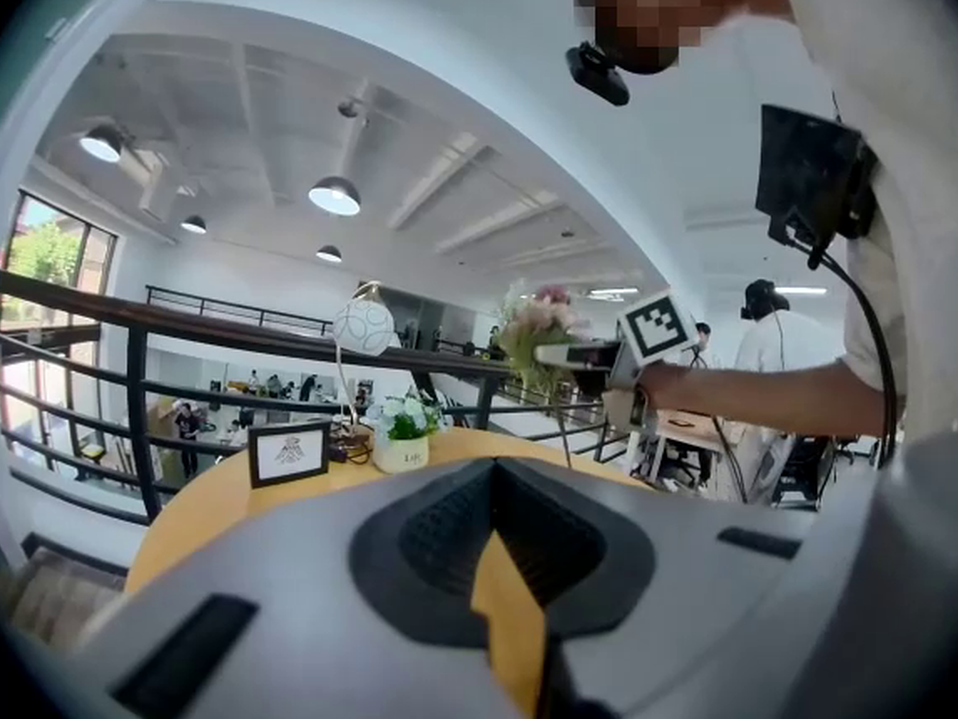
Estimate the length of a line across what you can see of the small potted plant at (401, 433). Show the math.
Actual size ≈ 14.0 cm
Opposite edges: (374, 438), (442, 427)
Apparent size = √((442 - 374)² + (438 - 427)²) = 69 px
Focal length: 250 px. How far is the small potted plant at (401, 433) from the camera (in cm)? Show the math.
Depth = focal length × actual size / apparent size = 250 × 14.0 / 69 = 50.7 cm
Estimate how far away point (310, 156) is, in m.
2.505
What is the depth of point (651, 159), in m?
1.870
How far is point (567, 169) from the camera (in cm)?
119.5
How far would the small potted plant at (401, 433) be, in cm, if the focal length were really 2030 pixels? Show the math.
Depth = focal length × actual size / apparent size = 2030 × 14.0 / 69 = 411.9 cm
